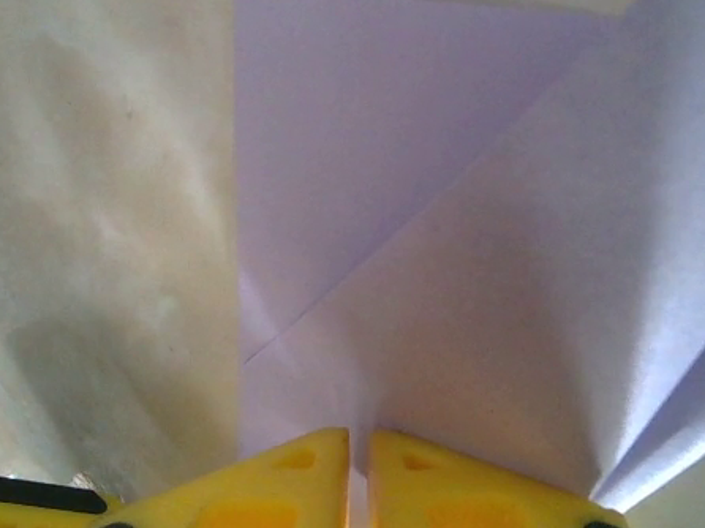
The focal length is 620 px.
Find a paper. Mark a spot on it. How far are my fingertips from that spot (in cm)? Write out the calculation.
Where the fingertips would meet: at (364, 459), depth ≈ 9.3 cm
Paper: at (520, 329), depth ≈ 7.3 cm
Ahead = object depth − fingertip depth = 7.3 − 9.3 = -2.0 cm
Right of the fingertips ≈ 1.8 cm
Down from the fingertips ≈ -2.3 cm
Straight-line distance = √(ahead² + right² + down²) = √((-2.0)² + 1.8² + (-2.3)²) = 3.5 cm
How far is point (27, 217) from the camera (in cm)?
14.5
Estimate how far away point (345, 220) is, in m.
0.085
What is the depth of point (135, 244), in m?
0.119
